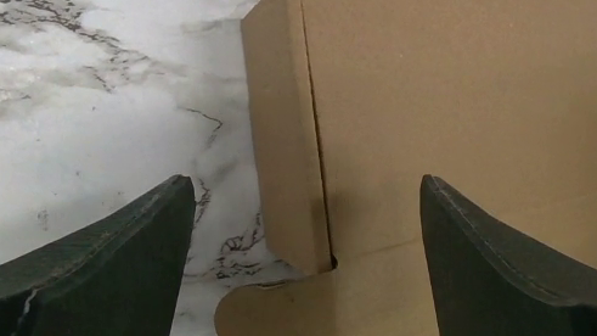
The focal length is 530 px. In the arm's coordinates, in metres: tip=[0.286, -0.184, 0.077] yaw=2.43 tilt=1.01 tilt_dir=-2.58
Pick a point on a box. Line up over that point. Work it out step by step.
Box: pixel (474, 78)
Where the gripper would land: (242, 179)
Gap right in the image ≈ 0.070 m
Gap up in the image ≈ 0.037 m
Image right, in the arm's axes = (cos(yaw), sin(yaw)) = (cos(2.43), sin(2.43)) = (-0.757, 0.653)
Image up, in the arm's axes = (-sin(yaw), cos(yaw)) = (-0.653, -0.757)
Move = gap right × image right + gap up × image up = 0.070 × (-0.757, 0.653) + 0.037 × (-0.653, -0.757) = (-0.077, 0.018) m
New position = tip + move = (0.286, -0.184) + (-0.077, 0.018) = (0.209, -0.166) m
Length of the move = √((-0.077)² + 0.018²) = 0.079 m
Lined up already (within 0.02 m)? 0.079 ≥ 0.02, so no
